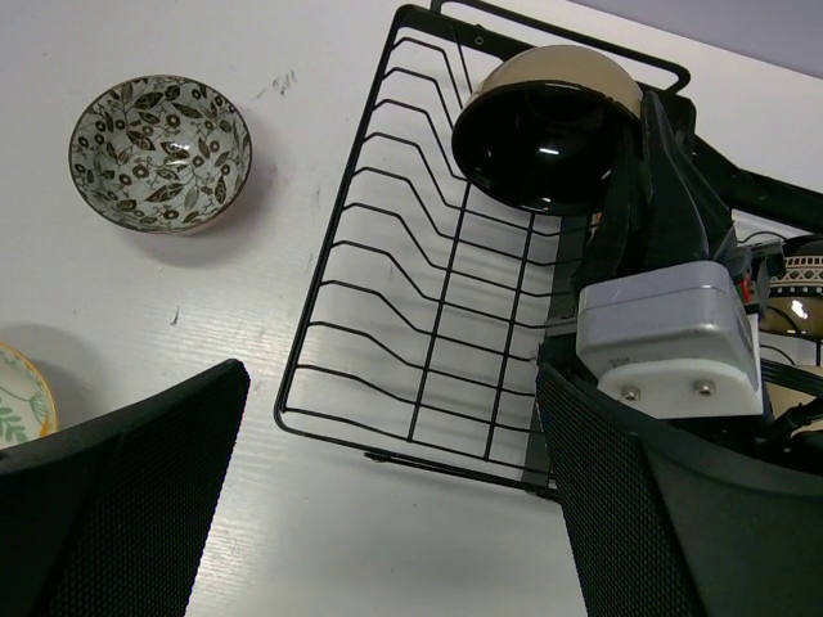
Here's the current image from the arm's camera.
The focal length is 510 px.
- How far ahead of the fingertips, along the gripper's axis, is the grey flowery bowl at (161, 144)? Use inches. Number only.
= 10.2
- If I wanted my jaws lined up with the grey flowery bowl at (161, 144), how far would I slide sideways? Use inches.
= left by 7.4
